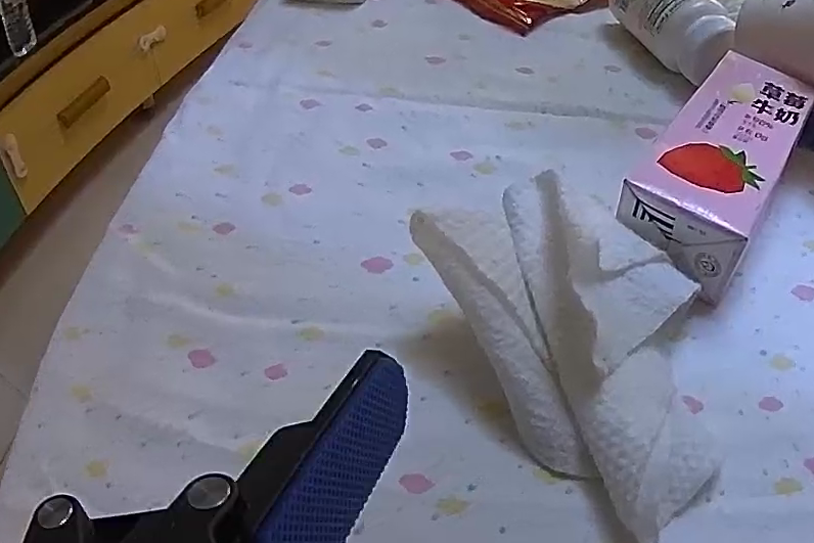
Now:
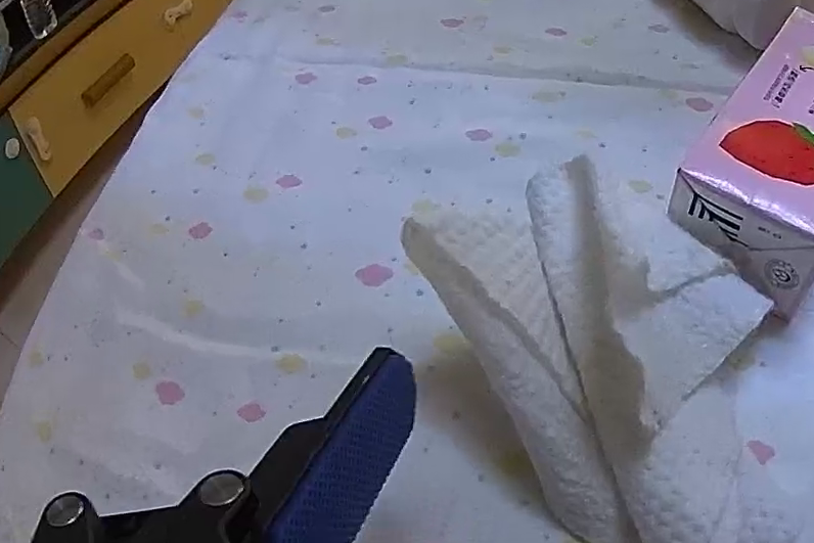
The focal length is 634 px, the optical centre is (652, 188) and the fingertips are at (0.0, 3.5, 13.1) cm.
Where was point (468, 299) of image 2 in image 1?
[462, 272]
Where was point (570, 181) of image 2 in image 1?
[538, 190]
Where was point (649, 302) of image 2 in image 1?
[601, 279]
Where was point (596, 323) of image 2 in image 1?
[559, 295]
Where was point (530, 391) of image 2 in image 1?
[509, 343]
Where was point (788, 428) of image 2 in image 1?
[714, 388]
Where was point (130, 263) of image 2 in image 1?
[161, 253]
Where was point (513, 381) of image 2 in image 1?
[496, 336]
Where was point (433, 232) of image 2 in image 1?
[435, 220]
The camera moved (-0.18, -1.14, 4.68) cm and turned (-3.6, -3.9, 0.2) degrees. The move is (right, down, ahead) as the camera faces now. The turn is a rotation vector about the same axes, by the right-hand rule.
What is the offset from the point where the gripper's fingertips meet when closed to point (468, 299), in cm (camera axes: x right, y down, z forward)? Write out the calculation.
In image 1: (462, 272)
Lens distortion: small
Corrected for the turn = (462, 272) rotated by (3.6, 3.9, -0.2) degrees = (509, 231)
Disparity in y = 231 − 299 = -68 px
Pixels from centre = 231 − 188 = 43 px
Depth = (focal length × move down − pixels from centre × move ahead) / disparity = (634 × (-1.14) − 43 × 4.68) / (-68) = (-722.76 − 201.24) / (-68) = -924 / (-68) = 13.6 cm
Right of the camera ≈ -4.1 cm
Down from the camera ≈ 2.5 cm
From the fingertips = (right, down, depth) − fingertips = (-4.1, 2.5, 13.6) − (0.0, 3.5, 13.1) = (-4.1, -1.0, 0.5) cm
Between the fingers? maybe
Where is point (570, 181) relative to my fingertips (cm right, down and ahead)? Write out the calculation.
In image 1: (538, 190)
Lens distortion: small
Corrected for the turn = (538, 190) rotated by (3.6, 3.9, -0.2) degrees = (582, 151)
Disparity in y = 151 − 181 = -30 px
Pixels from centre = 151 − 188 = -37 px
Depth = (focal length × move down − pixels from centre × move ahead) / disparity = (634 × (-1.14) − (-37) × 4.68) / (-30) = (-722.76 − (-173.16)) / (-30) = -549.6 / (-30) = 18.3 cm
Right of the camera = (x − centre x) × depth / focal length = (570 − 652) × 18.3 / 634 = -2.4 cm
Down from the camera = (y − centre y) × depth / focal length = (181 − 188) × 18.3 / 634 = -0.2 cm
From the fingertips = (right, down, depth) − fingertips = (-2.4, -0.2, 18.3) − (0.0, 3.5, 13.1) = (-2.4, -3.7, 5.2) cm
Between the fingers? no
